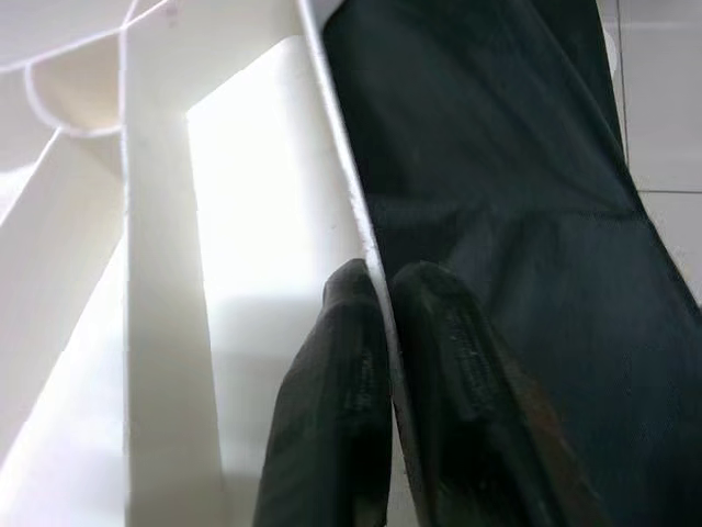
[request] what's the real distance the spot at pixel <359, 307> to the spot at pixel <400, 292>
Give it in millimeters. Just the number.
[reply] 17
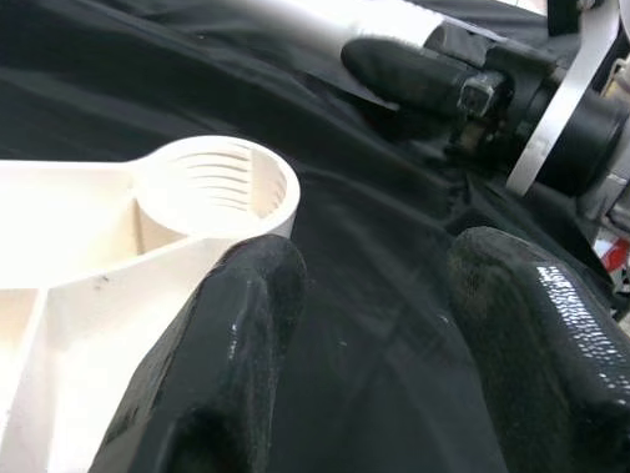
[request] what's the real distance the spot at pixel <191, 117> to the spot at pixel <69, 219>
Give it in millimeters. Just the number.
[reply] 103
